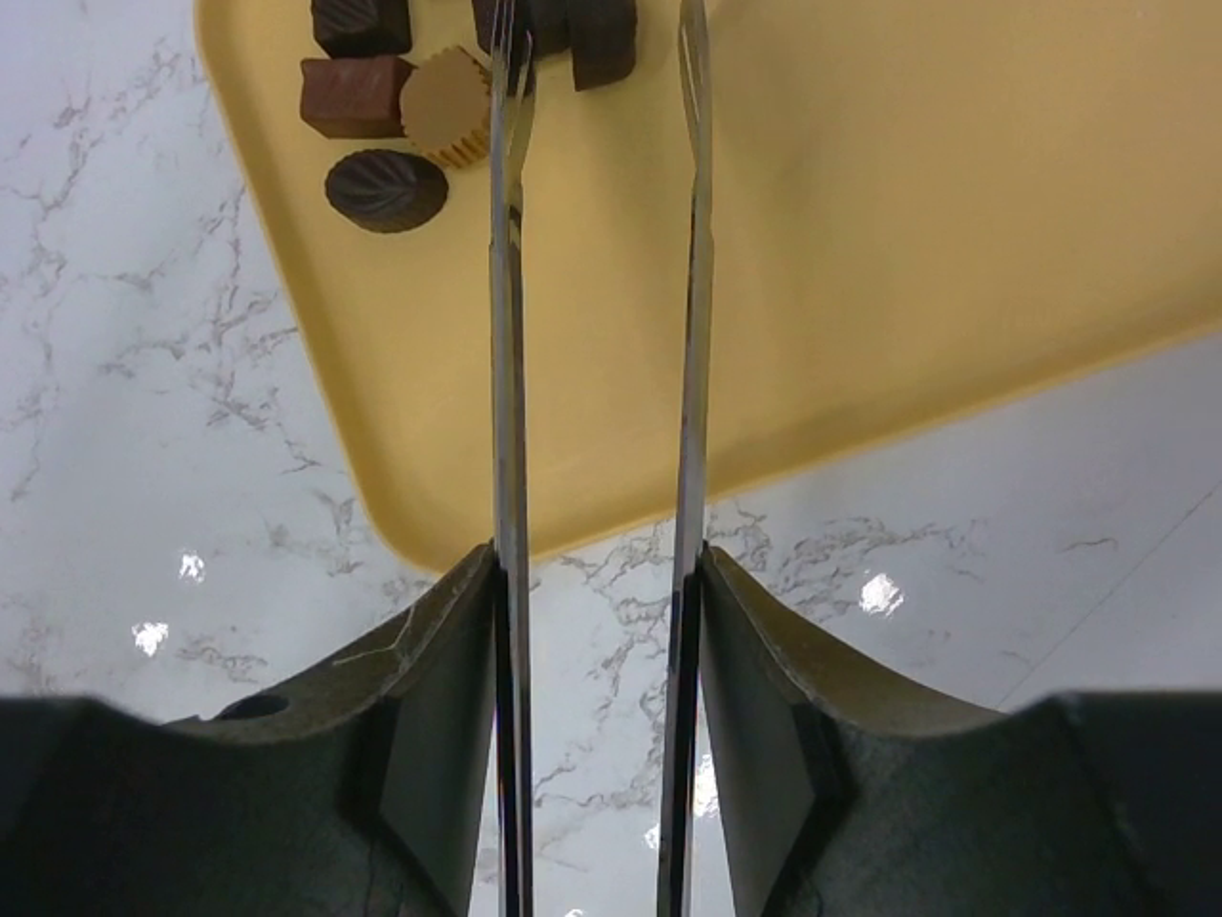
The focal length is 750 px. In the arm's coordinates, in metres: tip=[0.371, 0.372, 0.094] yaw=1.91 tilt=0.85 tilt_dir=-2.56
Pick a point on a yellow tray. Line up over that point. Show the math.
Yellow tray: at (969, 191)
Where the gripper would land: (662, 521)
Error right in the image ≈ 0.081 m
Error up in the image ≈ 0.088 m
Image right, in the arm's axes = (cos(yaw), sin(yaw)) = (cos(1.91), sin(1.91)) = (-0.333, 0.943)
Image up, in the arm's axes = (-sin(yaw), cos(yaw)) = (-0.943, -0.333)
Move = error right × image right + error up × image up = 0.081 × (-0.333, 0.943) + 0.088 × (-0.943, -0.333) = (-0.110, 0.047) m
New position = tip + move = (0.371, 0.372) + (-0.110, 0.047) = (0.261, 0.419) m
Length of the move = √((-0.110)² + 0.047²) = 0.120 m
Lined up before moving (within 0.02 m)? 0.120 ≥ 0.02, so no
